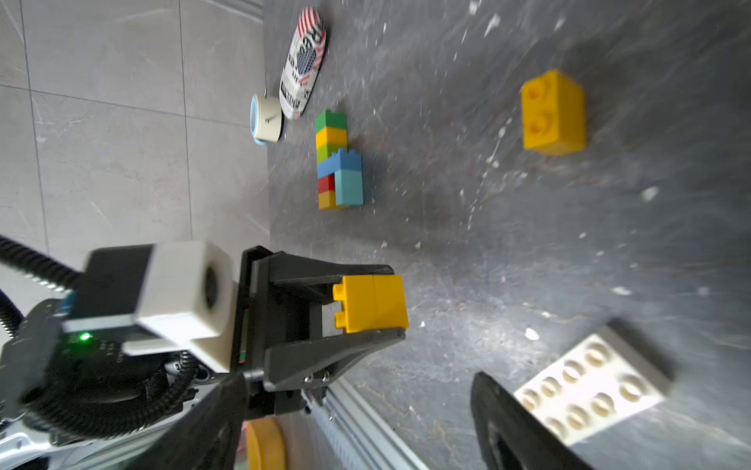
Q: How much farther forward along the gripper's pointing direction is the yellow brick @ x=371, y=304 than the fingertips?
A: About 65 millimetres.
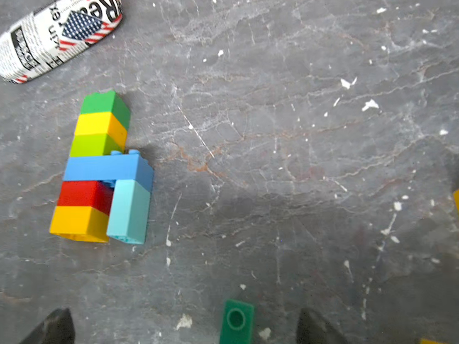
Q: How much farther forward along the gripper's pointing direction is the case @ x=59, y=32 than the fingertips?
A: About 257 millimetres.
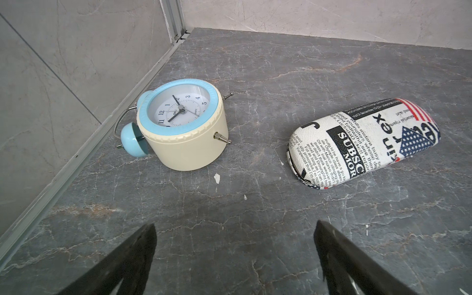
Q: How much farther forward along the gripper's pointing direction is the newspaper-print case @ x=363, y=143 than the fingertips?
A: About 69 millimetres.
